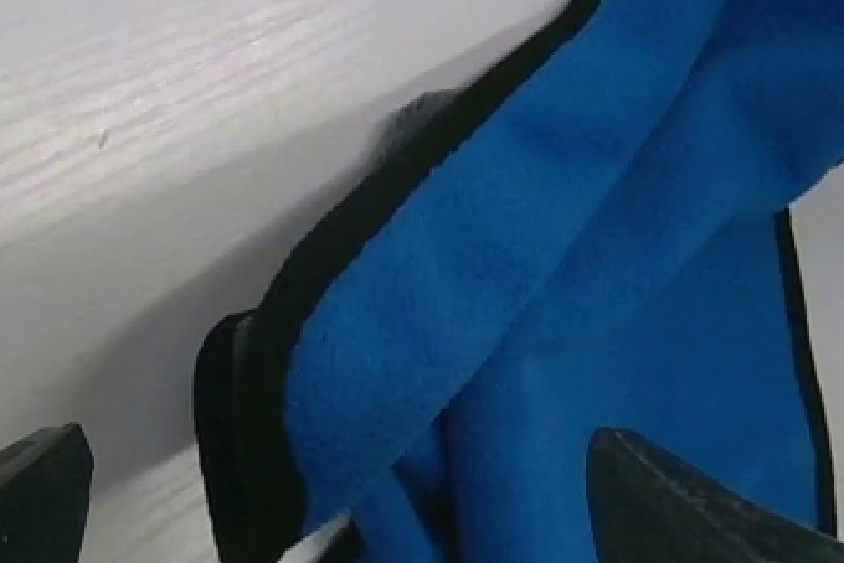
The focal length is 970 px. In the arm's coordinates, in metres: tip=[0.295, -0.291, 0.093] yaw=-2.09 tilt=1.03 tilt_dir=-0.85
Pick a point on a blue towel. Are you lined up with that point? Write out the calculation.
Blue towel: pixel (403, 393)
Going straight down, the gripper lands at: (237, 434)
Gap right in the image ≈ 0.034 m
Gap up in the image ≈ 0.008 m
Image right, in the arm's axes = (cos(yaw), sin(yaw)) = (cos(-2.09), sin(-2.09)) = (-0.496, -0.868)
Image up, in the arm's axes = (-sin(yaw), cos(yaw)) = (0.868, -0.496)
Move = gap right * image right + gap up * image up = 0.034 * (-0.496, -0.868) + 0.008 * (0.868, -0.496) = (-0.010, -0.033) m
Target = tip + move = (0.295, -0.291) + (-0.010, -0.033) = (0.285, -0.324) m
Distance to move = sqrt((-0.010)^2 + (-0.033)^2) = 0.034 m
Lined up (within 0.02 m)? 0.034 >= 0.02, so no
